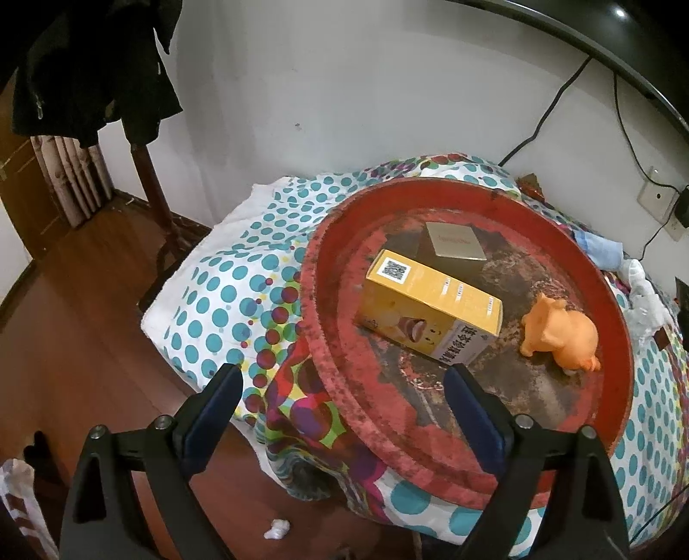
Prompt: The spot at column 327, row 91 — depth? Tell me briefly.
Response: Estimated at 435 millimeters.

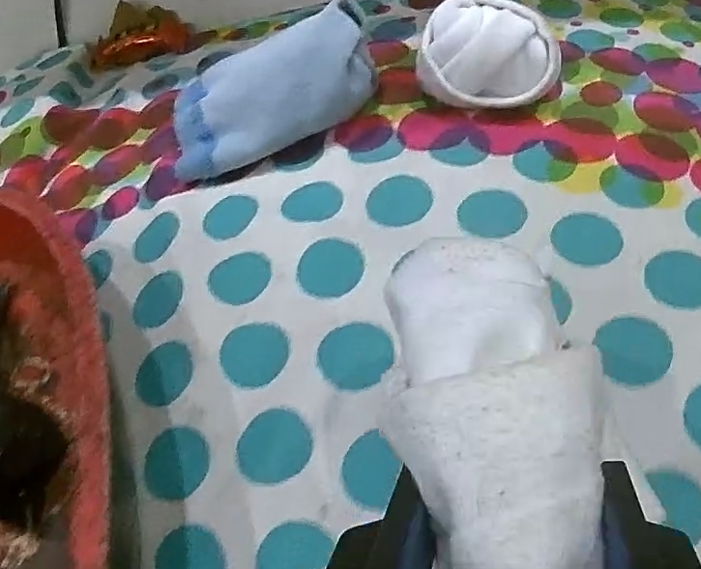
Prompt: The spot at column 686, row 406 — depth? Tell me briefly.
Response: Estimated at 145 millimeters.

